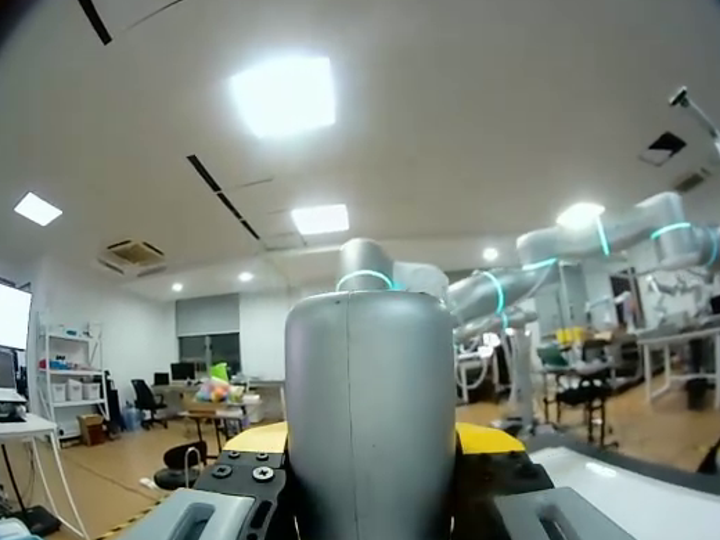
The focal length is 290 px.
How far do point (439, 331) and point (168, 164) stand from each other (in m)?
2.582

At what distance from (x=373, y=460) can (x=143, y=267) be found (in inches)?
193.36

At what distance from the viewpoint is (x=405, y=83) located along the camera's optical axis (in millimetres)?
1617

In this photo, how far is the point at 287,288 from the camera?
16.788 feet

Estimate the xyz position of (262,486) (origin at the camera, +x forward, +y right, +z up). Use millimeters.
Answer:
(57, -26, -55)

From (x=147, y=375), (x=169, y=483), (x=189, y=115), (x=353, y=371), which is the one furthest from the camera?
(x=147, y=375)

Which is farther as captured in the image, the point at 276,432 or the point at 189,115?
the point at 189,115

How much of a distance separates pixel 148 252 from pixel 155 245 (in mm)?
259

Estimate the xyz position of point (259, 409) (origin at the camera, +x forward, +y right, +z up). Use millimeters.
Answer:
(4558, -1820, -2409)

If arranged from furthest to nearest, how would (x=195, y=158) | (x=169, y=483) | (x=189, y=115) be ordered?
1. (x=195, y=158)
2. (x=189, y=115)
3. (x=169, y=483)

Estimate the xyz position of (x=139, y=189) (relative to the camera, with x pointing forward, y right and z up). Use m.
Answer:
(2.051, -2.020, 0.795)

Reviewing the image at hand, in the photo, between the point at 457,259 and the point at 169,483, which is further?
the point at 457,259

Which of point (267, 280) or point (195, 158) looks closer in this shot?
point (195, 158)

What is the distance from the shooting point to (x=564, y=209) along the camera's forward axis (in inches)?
130.41

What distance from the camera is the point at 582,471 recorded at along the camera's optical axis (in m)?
0.334

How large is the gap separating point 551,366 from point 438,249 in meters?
2.702

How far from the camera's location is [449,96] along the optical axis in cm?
170.9

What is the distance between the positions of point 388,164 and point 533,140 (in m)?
1.333

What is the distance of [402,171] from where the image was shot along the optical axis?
8.455ft

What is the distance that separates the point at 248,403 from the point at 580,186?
13.551ft

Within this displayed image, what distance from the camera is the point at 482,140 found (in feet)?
7.067

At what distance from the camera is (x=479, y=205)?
3.235 metres

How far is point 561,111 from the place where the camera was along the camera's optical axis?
1672mm
